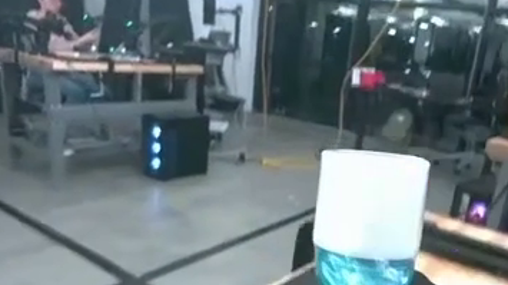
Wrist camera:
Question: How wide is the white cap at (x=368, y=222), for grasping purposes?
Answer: 2.1 cm.

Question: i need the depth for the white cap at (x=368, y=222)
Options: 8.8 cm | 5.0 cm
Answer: 8.8 cm

